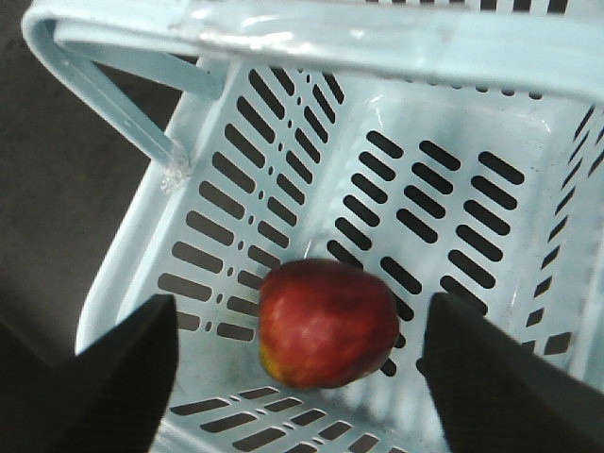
Q1. quick check: pixel (367, 388) or pixel (134, 281) closer to cam?
A: pixel (367, 388) B: pixel (134, 281)
A1. B

Q2. Work out how far pixel (485, 278) is from the camera's viewpoint.
A: 145.3 centimetres B: 86.3 centimetres C: 30.5 centimetres D: 51.3 centimetres
A2. C

Q3. What's the camera's distance to pixel (457, 417)?
A: 10.2 centimetres B: 17.7 centimetres
A3. A

Q4. I'd like the distance from the camera to pixel (427, 298).
A: 31.1 centimetres B: 18.3 centimetres
A4. A

Q5. Give the depth of pixel (476, 401) relative to the camera.
A: 2.2 centimetres B: 4.5 centimetres C: 9.3 centimetres D: 19.3 centimetres
A5. C

Q6. Estimate the camera's range to pixel (436, 419).
A: 14.6 centimetres B: 28.8 centimetres
A6. B

